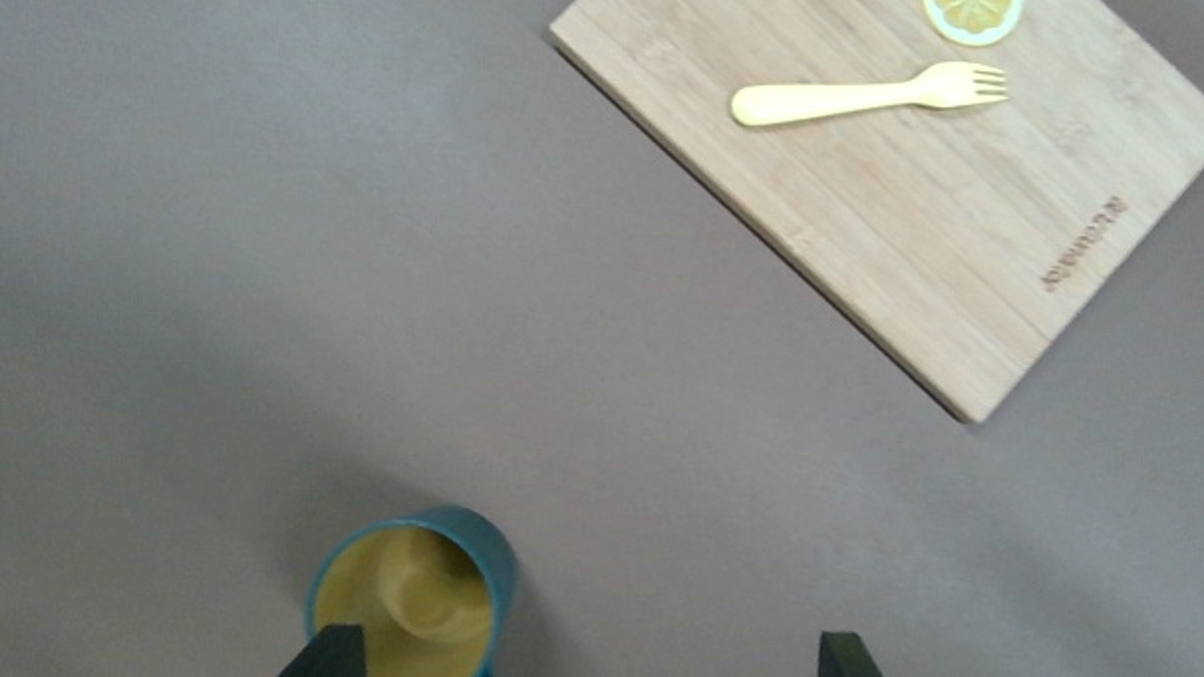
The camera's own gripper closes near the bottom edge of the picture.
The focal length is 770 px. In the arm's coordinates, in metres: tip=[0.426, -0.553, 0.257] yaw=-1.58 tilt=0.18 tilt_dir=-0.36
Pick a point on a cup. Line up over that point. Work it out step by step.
Cup: pixel (426, 580)
Spot straight below the gripper: (595, 532)
Gap right in the picture ≈ -0.093 m
Gap up in the picture ≈ -0.024 m
Picture right, in the arm's axes = (cos(yaw), sin(yaw)) = (cos(-1.58), sin(-1.58)) = (-0.009, -1.000)
Picture up, in the arm's axes = (-sin(yaw), cos(yaw)) = (1.000, -0.009)
Move = gap right * picture right + gap up * picture up = -0.093 * (-0.009, -1.000) + (-0.024) * (1.000, -0.009) = (-0.023, 0.093) m
Goal = tip + move = (0.426, -0.553) + (-0.023, 0.093) = (0.403, -0.460) m
Distance to move = sqrt((-0.023)^2 + 0.093^2) = 0.096 m
Lined up already (within 0.02 m)? 0.096 >= 0.02, so no
